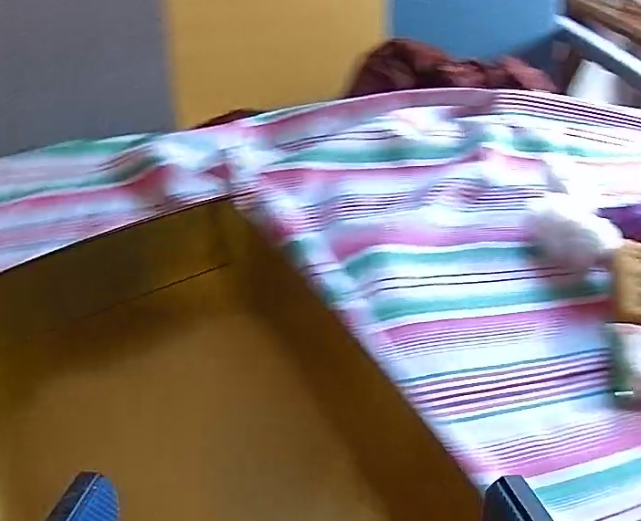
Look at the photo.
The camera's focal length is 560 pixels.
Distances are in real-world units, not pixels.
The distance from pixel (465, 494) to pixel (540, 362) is 0.135 metres.
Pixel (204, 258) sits 0.338 metres from the camera.
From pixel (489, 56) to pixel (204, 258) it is 0.864 metres.
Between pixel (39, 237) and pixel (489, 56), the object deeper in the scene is pixel (489, 56).
